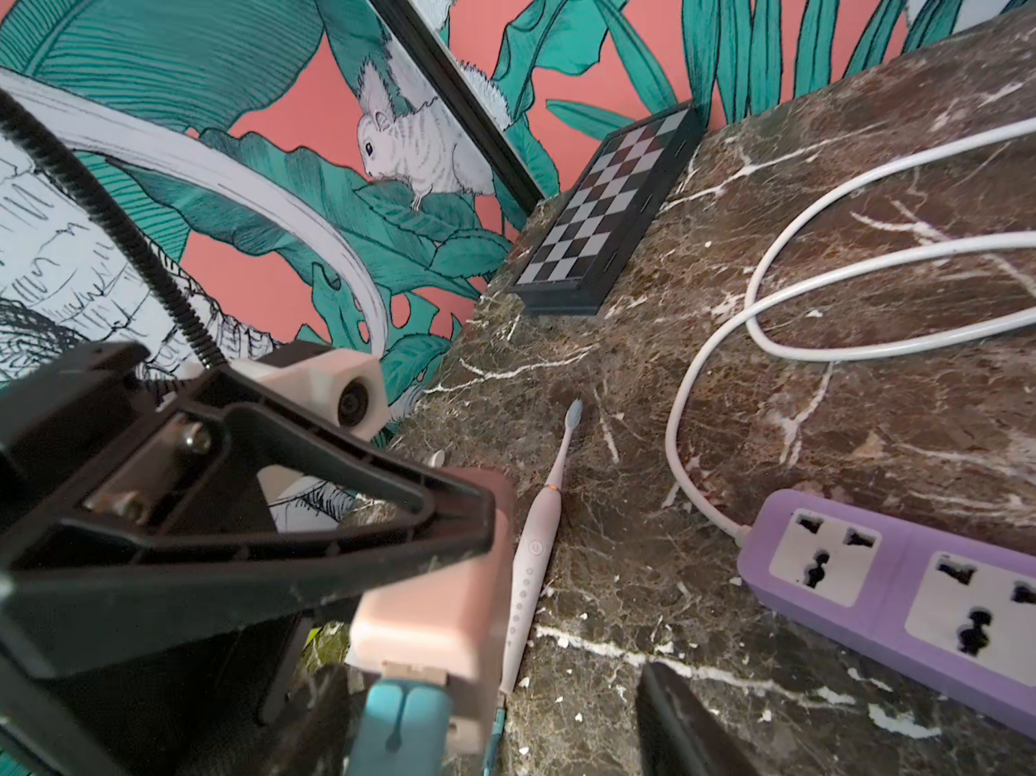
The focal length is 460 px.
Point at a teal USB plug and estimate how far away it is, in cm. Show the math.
Pixel: (399, 714)
Edge pixels: (352, 744), (442, 760)
Apparent span = √((442 - 352)² + (760 - 744)²) = 91 px
Actual span ≈ 1.6 cm
Distance = focal length × actual span / apparent span = 460 × 1.6 / 91 = 8.1 cm
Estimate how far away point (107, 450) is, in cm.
9.0
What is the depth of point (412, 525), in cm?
9.3
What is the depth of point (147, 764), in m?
0.10
